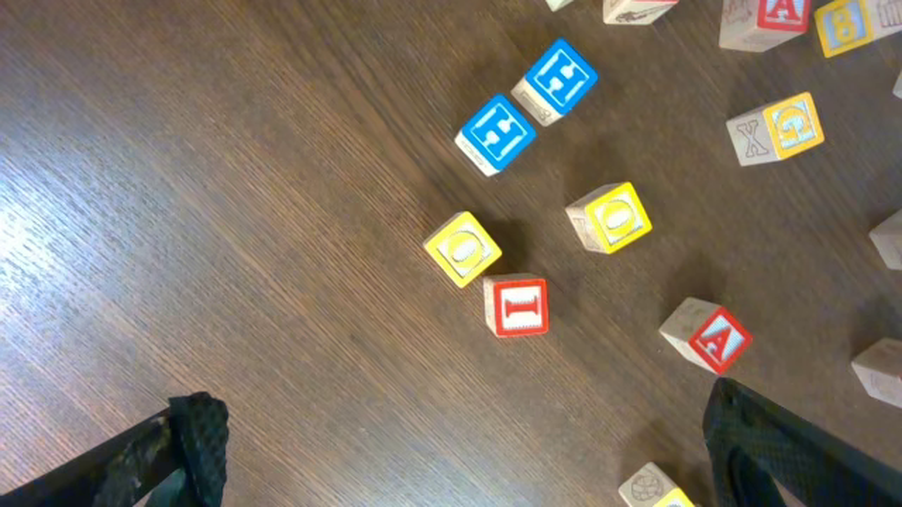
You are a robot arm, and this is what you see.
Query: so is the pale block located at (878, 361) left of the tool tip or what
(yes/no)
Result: no
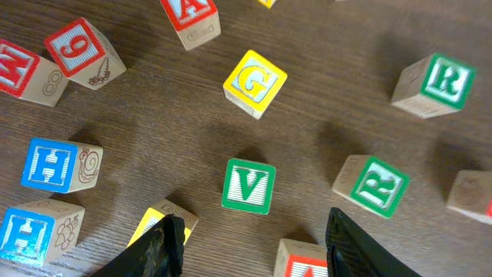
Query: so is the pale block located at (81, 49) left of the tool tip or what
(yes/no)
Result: yes
